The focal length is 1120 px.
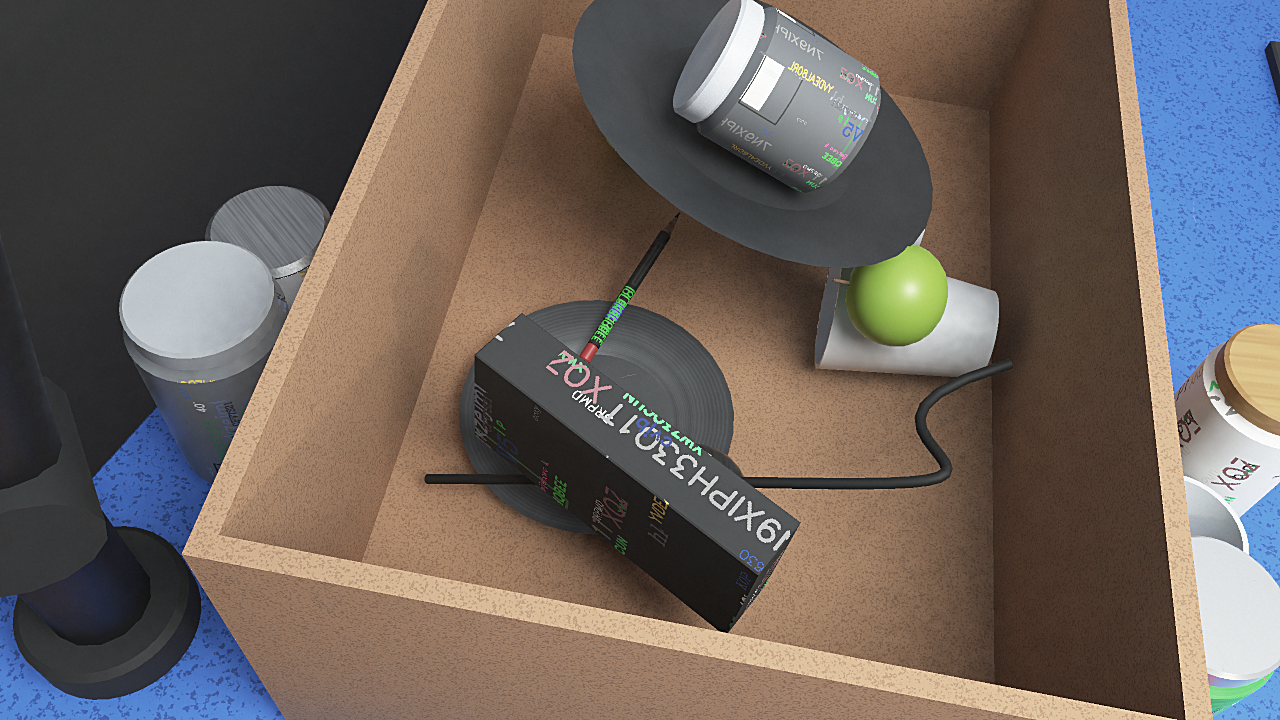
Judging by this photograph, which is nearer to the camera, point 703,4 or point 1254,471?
point 1254,471

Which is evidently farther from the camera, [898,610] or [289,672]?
[898,610]

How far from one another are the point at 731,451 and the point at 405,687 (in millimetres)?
282

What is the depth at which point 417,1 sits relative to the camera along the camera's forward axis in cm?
117.5

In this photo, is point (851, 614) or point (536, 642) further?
point (851, 614)

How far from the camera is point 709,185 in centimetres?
63.4

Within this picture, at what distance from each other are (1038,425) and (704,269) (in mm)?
264

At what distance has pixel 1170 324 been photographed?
2.691ft

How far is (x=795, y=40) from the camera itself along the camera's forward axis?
60.2 centimetres

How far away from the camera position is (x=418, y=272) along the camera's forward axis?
2.222ft

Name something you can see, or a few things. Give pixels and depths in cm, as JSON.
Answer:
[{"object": "jar", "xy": [202, 340], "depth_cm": 58.0}, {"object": "pen", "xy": [628, 291], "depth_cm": 76.4}]

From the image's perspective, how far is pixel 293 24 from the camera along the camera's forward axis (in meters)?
0.997

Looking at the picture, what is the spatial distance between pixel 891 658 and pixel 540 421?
0.261 meters

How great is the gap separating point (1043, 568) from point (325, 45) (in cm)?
79.5

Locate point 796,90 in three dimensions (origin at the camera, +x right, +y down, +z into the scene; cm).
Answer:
(8.4, -14.4, 59.9)

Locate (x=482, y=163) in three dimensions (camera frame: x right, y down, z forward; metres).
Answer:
(-0.113, -0.141, 0.802)

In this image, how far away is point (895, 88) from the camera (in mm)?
930

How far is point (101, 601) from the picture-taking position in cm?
56.7
